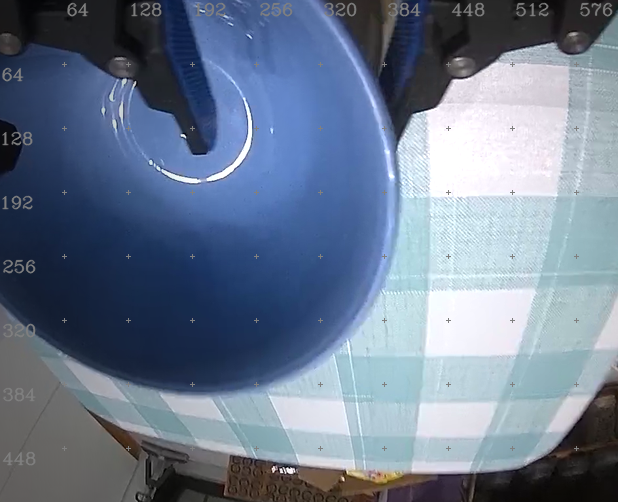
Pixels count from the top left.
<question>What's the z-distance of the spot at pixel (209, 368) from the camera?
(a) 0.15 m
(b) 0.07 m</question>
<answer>a</answer>
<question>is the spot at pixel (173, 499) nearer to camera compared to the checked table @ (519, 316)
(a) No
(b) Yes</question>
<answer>a</answer>
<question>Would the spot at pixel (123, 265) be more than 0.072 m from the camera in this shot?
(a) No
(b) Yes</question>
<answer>b</answer>
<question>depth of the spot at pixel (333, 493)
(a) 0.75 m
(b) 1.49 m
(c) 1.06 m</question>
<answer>c</answer>
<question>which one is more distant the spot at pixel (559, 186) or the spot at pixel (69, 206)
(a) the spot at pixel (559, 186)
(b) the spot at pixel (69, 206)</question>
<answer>a</answer>
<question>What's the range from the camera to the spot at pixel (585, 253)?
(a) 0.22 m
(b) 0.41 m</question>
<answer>a</answer>
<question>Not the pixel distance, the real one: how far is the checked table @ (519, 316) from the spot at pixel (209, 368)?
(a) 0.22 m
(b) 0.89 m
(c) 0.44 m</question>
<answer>a</answer>
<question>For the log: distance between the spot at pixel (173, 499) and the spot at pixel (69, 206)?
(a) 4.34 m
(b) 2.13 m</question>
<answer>b</answer>
